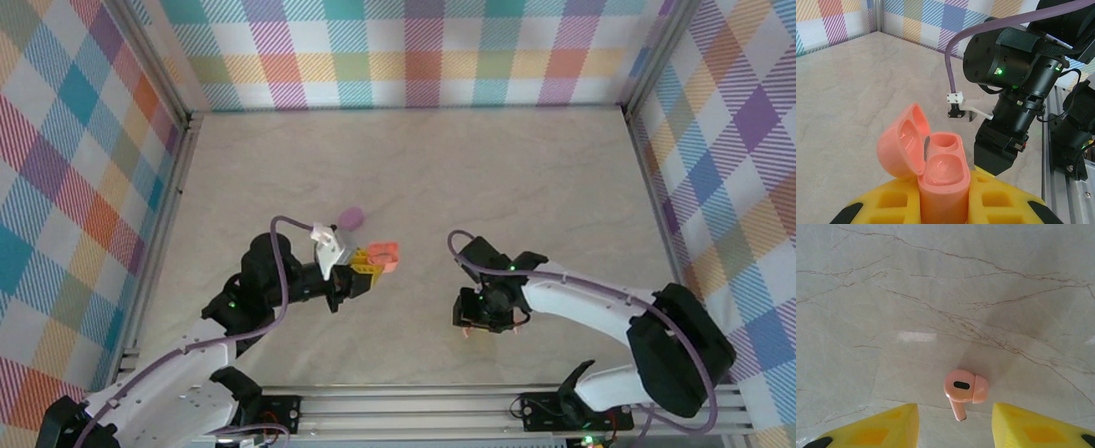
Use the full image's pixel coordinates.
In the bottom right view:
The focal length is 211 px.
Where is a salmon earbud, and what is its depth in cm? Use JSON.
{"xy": [963, 389], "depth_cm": 9.6}
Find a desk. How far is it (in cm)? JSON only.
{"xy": [943, 286], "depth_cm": 9.1}
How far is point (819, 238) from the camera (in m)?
0.097
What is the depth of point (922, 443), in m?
0.141
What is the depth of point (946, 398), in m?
0.118
